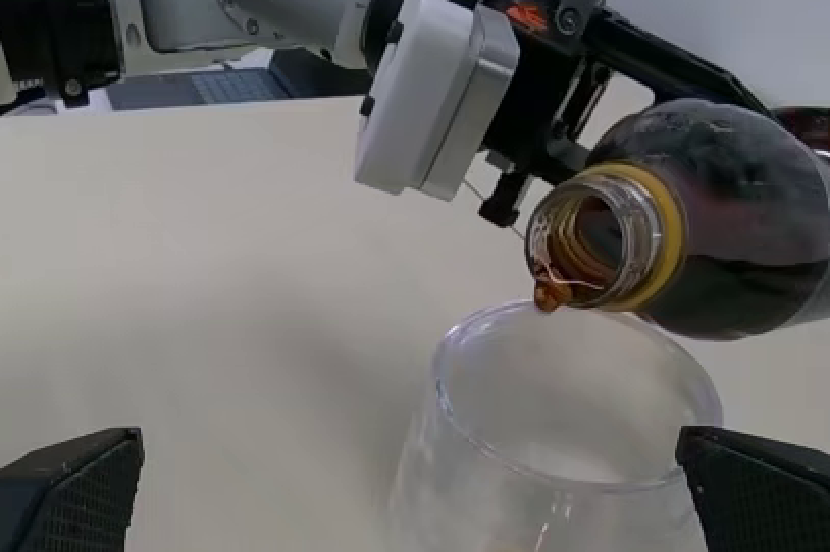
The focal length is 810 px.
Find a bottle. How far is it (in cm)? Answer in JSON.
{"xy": [702, 223], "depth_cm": 16.7}
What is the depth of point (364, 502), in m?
0.35
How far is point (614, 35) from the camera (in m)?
0.22
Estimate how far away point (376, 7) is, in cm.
25.7
